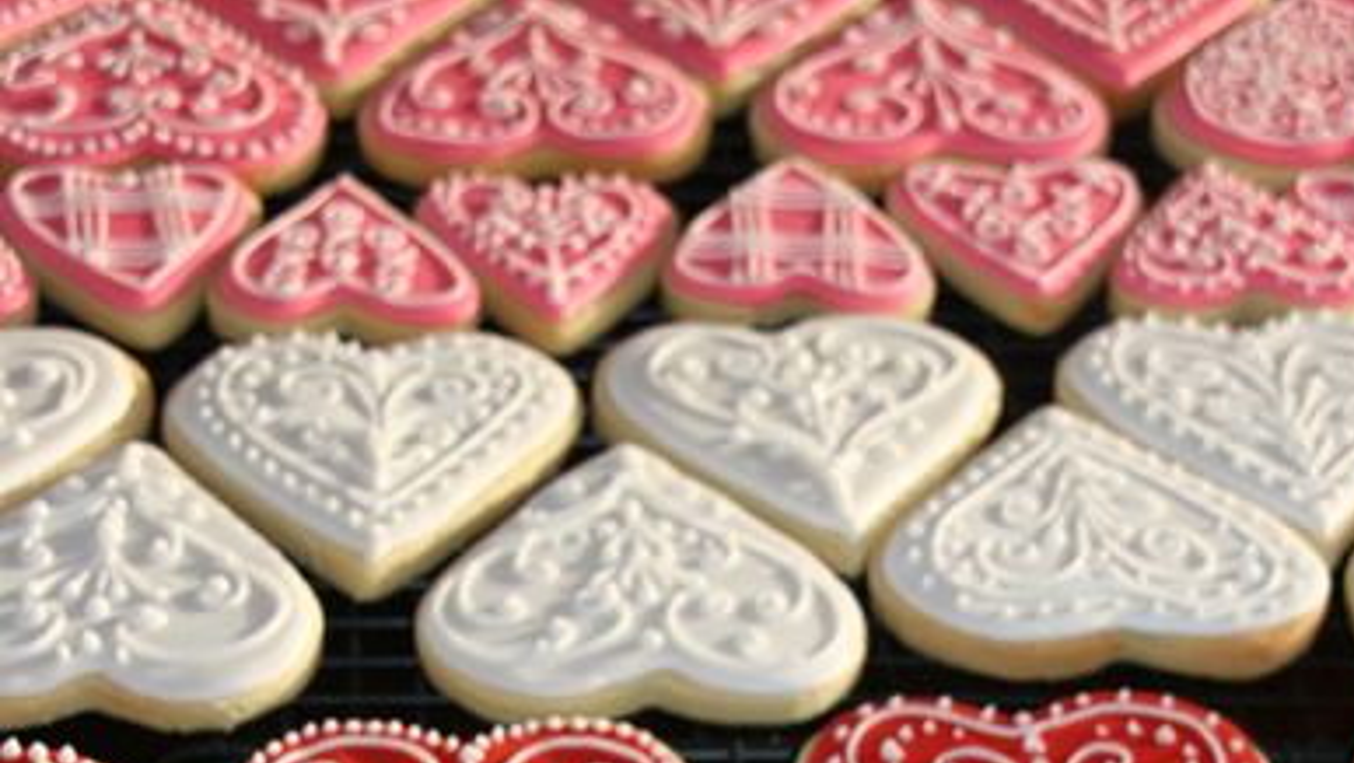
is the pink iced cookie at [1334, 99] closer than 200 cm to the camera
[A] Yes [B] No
A
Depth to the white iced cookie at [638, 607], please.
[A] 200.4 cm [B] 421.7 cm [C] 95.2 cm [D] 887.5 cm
C
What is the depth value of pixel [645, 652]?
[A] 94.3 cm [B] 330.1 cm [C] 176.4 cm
A
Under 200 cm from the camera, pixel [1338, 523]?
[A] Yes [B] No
A
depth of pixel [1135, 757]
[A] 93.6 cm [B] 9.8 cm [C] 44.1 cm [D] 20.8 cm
A
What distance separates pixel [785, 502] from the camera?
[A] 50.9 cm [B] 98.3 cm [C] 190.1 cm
B
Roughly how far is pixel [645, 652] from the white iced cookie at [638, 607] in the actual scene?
1.3 cm
